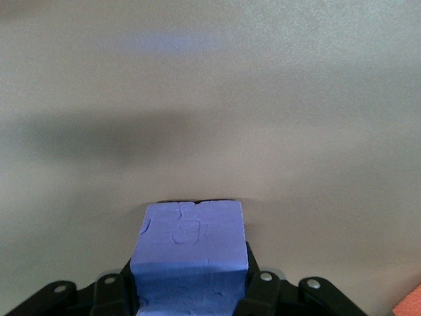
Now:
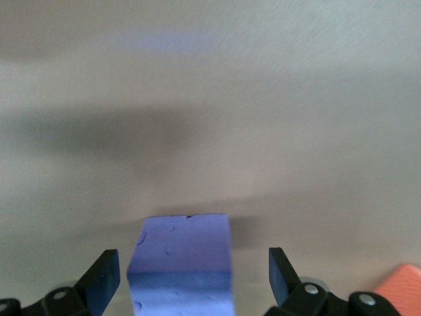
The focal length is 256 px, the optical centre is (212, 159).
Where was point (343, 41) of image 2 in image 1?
[378, 9]
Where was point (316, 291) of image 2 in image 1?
on the gripper
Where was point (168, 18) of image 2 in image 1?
out of view
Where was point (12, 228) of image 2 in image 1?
[22, 227]
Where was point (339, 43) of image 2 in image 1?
[374, 11]
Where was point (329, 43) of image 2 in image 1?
[362, 12]
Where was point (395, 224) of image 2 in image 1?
out of view
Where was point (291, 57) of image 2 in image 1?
[318, 31]
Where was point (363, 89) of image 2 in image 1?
[401, 64]
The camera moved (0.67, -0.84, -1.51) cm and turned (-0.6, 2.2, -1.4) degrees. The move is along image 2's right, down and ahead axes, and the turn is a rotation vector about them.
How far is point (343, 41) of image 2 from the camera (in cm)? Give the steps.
Same point in image 1: (378, 9)
Lens distortion: small
With the camera's turn undone = (378, 9) rotated by (0.6, -2.2, 1.4) degrees = (369, 13)
Shift in y = 13 − 41 = -28 px
Pixels from centre = 13 − 159 = -146 px
Depth = (focal length × move down − pixels from centre × move ahead) / shift = (256 × (-0.84) − (-146) × (-1.51)) / (-28) = (-215.04 − 220.46) / (-28) = -435.5 / (-28) = 15.6 cm
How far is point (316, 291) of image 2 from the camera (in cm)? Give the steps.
Same point in image 1: it moves with the camera, so can't triangulate
Estimated depth ≈ 10.2 cm
